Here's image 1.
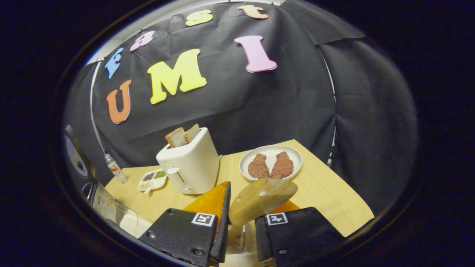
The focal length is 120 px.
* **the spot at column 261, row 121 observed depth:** 593 mm
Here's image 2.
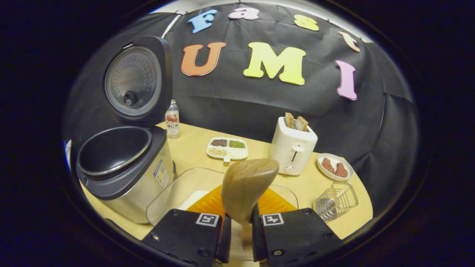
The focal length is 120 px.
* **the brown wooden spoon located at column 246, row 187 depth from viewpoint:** 70 mm
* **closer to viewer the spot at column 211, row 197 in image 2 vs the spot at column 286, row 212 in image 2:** the spot at column 286, row 212 in image 2
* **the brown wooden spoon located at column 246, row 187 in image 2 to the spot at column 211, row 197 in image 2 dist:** 52 mm
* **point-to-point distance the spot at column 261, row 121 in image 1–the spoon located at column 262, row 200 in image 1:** 557 mm
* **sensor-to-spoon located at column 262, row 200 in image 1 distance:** 61 mm
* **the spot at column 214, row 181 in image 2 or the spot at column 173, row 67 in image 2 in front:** the spot at column 214, row 181 in image 2
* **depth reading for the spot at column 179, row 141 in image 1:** 336 mm
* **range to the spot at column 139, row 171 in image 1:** 497 mm
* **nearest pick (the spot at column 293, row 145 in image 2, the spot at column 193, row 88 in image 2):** the spot at column 293, row 145 in image 2
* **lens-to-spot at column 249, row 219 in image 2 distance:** 78 mm
